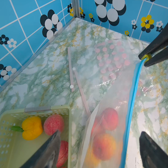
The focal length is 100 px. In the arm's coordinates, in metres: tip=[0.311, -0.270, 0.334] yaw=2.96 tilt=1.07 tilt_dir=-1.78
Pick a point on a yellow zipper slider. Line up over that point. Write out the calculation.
Yellow zipper slider: pixel (146, 56)
Where the gripper would land: (93, 149)
Error right in the image ≈ 0.065 m
Error up in the image ≈ 0.089 m
Image right, in the arm's axes = (cos(yaw), sin(yaw)) = (cos(2.96), sin(2.96)) = (-0.984, 0.181)
Image up, in the arm's axes = (-sin(yaw), cos(yaw)) = (-0.181, -0.984)
Move = error right × image right + error up × image up = 0.065 × (-0.984, 0.181) + 0.089 × (-0.181, -0.984) = (-0.080, -0.076) m
Goal = tip + move = (0.311, -0.270) + (-0.080, -0.076) = (0.231, -0.346) m
Length of the move = √((-0.080)² + (-0.076)²) = 0.110 m
Lined up to begin with (within 0.02 m)? 0.110 ≥ 0.02, so no
